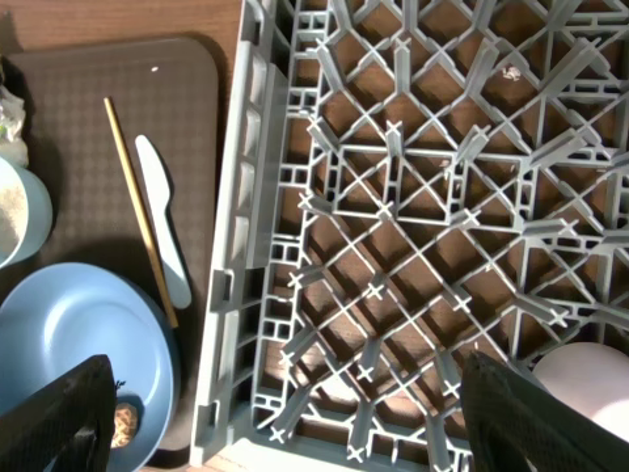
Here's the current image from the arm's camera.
- How far is it from the fingertips to the blue plate located at (76, 315)?
[a] 0.40 m
[b] 0.26 m
- a
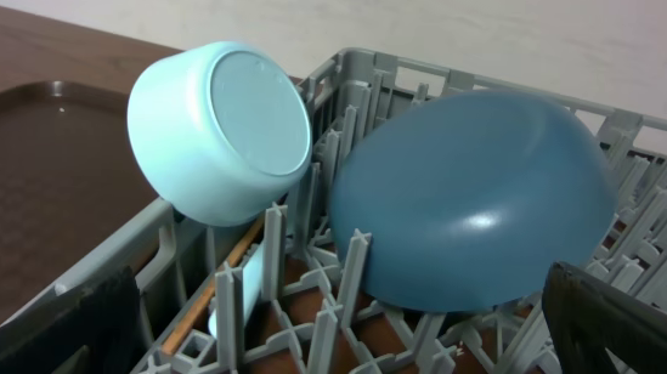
- How far is it from the fingertips to the dark brown serving tray located at (52, 187)?
[a] 0.18 m
[b] 0.36 m
- b
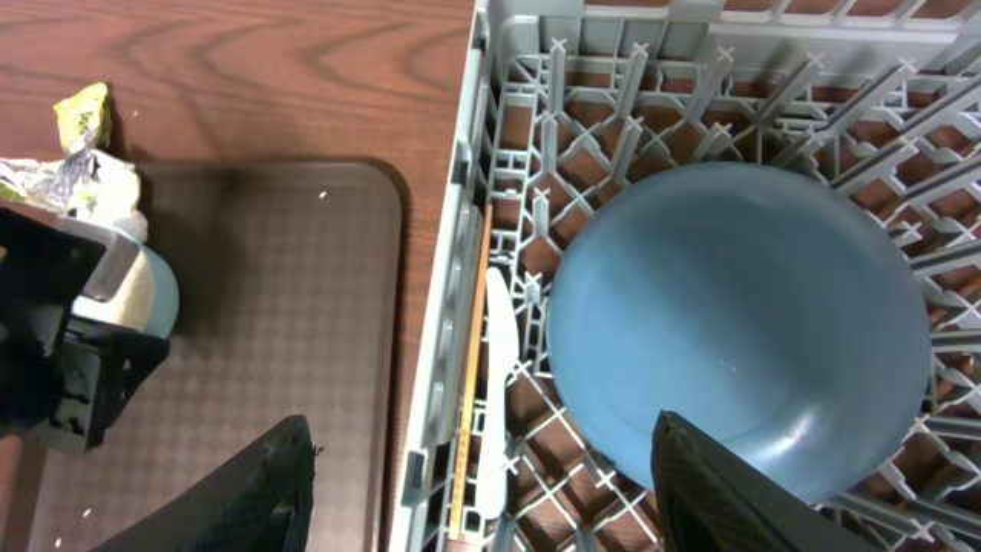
- How far is it from the fingertips to the blue plate located at (738, 315)?
[a] 0.31 m
[b] 0.19 m
- b
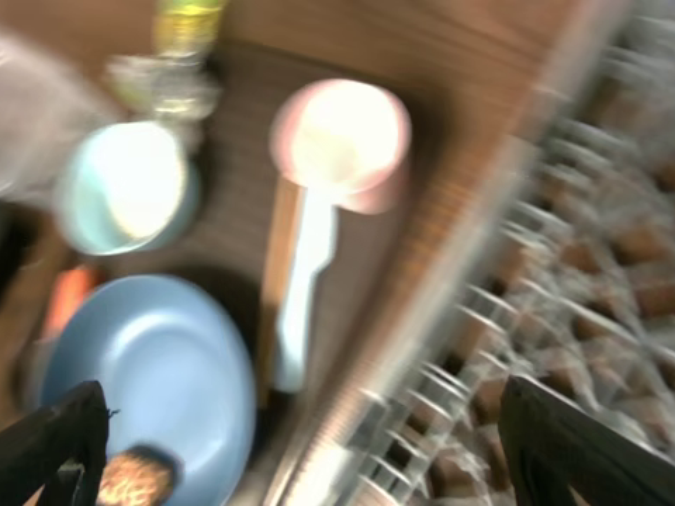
- How far is it from the fingertips to the light-blue cup located at (93, 232)?
[a] 0.38 m
[b] 0.64 m
- a
